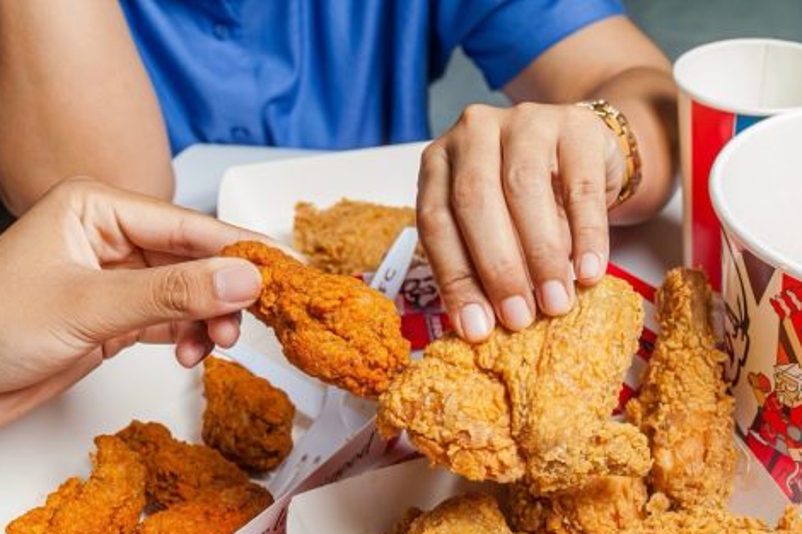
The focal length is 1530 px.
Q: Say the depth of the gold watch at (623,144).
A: It's about 28.7 in away.
